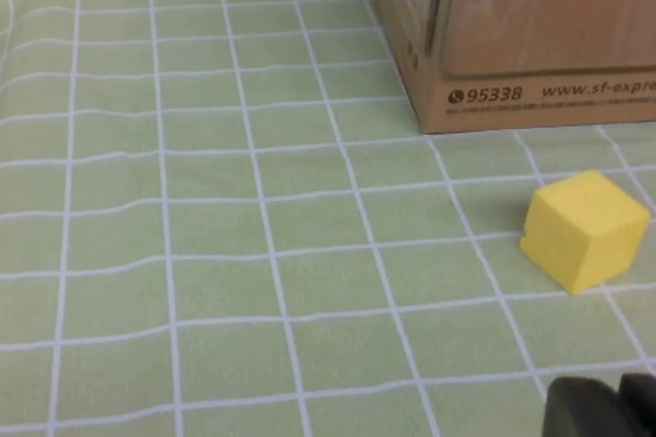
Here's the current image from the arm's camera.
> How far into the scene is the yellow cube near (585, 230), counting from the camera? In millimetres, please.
~359 millimetres.
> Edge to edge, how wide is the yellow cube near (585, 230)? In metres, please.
~0.056 metres.
